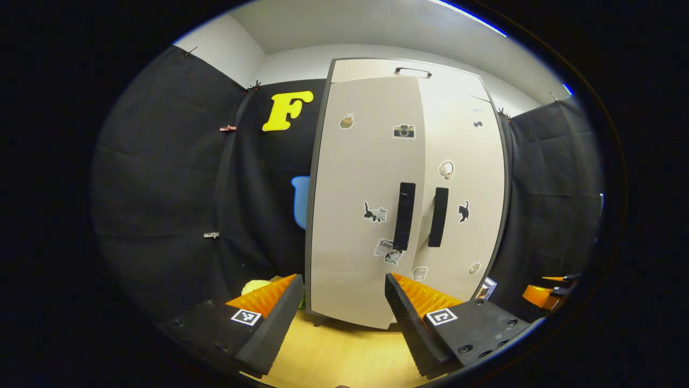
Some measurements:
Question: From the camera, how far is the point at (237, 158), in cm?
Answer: 85.5 cm

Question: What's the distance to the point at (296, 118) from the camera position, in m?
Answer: 0.847 m

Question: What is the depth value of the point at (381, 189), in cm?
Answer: 34.8 cm

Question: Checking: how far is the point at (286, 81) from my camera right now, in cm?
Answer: 87.0 cm

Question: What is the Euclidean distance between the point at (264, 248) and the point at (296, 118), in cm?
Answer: 84.6 cm

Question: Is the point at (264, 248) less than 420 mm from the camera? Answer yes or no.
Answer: no

